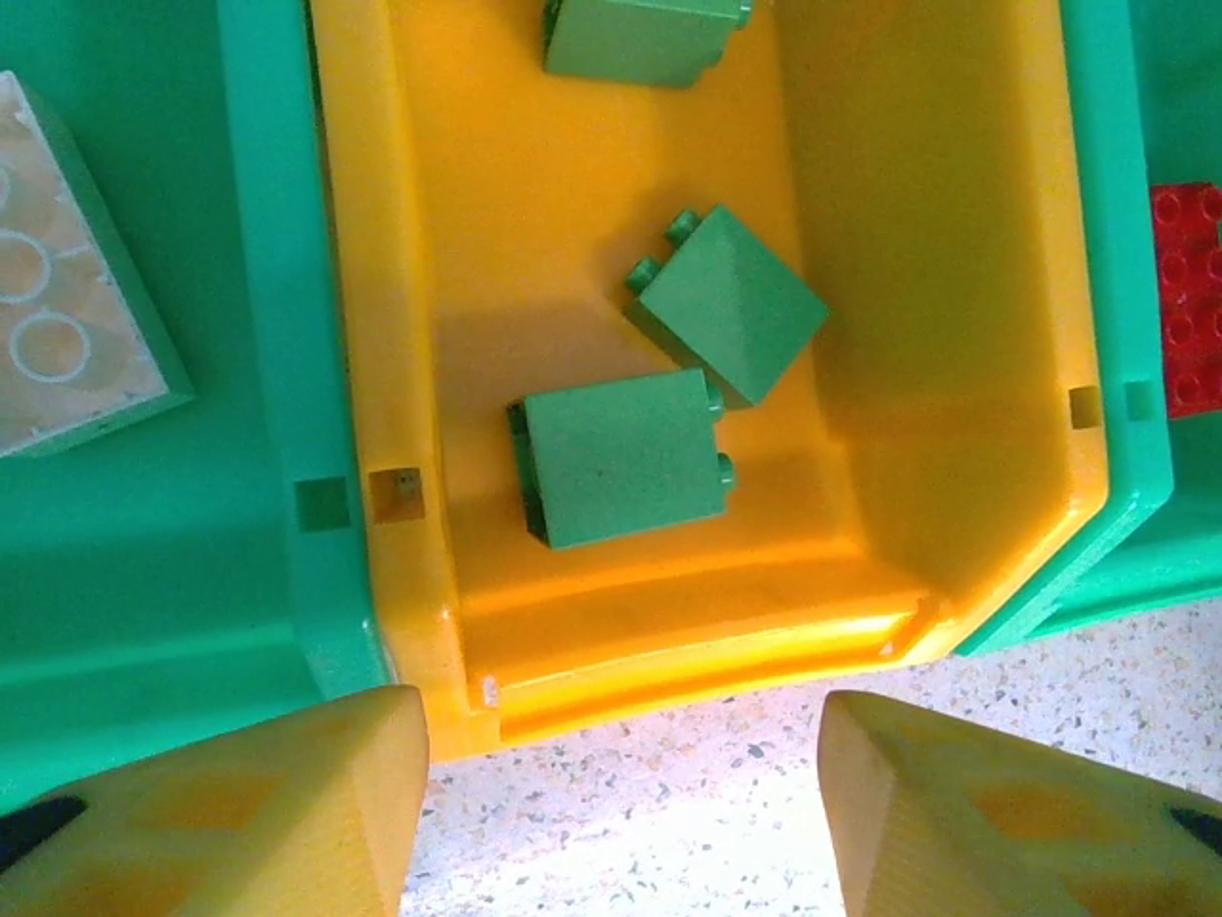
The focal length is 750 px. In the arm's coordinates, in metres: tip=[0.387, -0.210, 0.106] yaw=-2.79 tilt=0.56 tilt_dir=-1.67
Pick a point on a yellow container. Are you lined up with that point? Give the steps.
Yellow container: pixel (669, 648)
Where the gripper would land: (552, 645)
Gap right in the picture ≈ 0.023 m
Gap up in the picture ≈ -0.001 m
Picture right, in the arm's axes = (cos(yaw), sin(yaw)) = (cos(-2.79), sin(-2.79)) = (-0.939, -0.344)
Picture up, in the arm's axes = (-sin(yaw), cos(yaw)) = (0.344, -0.939)
Move = gap right × picture right + gap up × picture up = 0.023 × (-0.939, -0.344) + (-0.001) × (0.344, -0.939) = (-0.022, -0.007) m
New position = tip + move = (0.387, -0.210) + (-0.022, -0.007) = (0.365, -0.217) m
Length of the move = √((-0.022)² + (-0.007)²) = 0.023 m
Lined up (within 0.02 m)? 0.023 ≥ 0.02, so no
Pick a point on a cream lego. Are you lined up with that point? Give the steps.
Cream lego: pixel (58, 287)
Where the gripper would land: (552, 645)
Gap right in the picture ≈ -0.090 m
Gap up in the picture ≈ 0.067 m
Picture right, in the arm's axes = (cos(yaw), sin(yaw)) = (cos(-2.79), sin(-2.79)) = (-0.939, -0.344)
Picture up, in the arm's axes = (-sin(yaw), cos(yaw)) = (0.344, -0.939)
Move = gap right × picture right + gap up × picture up = -0.090 × (-0.939, -0.344) + 0.067 × (0.344, -0.939) = (0.108, -0.032) m
New position = tip + move = (0.387, -0.210) + (0.108, -0.032) = (0.495, -0.242) m
Length of the move = √(0.108² + (-0.032)²) = 0.113 m
Lined up (within 0.02 m)? 0.113 ≥ 0.02, so no
